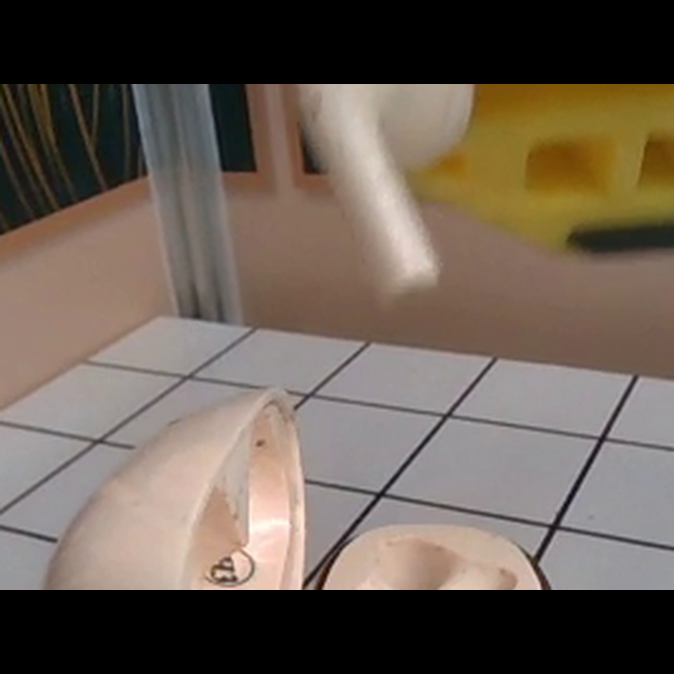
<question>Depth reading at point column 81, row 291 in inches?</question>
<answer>Looks like 30.2 inches.</answer>
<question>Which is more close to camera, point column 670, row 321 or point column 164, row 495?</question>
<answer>Looks like point column 164, row 495.</answer>
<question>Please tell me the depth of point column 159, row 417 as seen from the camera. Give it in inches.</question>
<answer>It's 26.2 inches away.</answer>
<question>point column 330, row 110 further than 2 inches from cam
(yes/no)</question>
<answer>yes</answer>
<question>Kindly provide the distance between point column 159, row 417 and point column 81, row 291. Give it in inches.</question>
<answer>The distance is about 6.0 inches.</answer>
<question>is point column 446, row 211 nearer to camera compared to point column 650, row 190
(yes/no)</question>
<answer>no</answer>
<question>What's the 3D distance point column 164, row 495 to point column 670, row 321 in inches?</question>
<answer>Straight line: 26.7 inches.</answer>
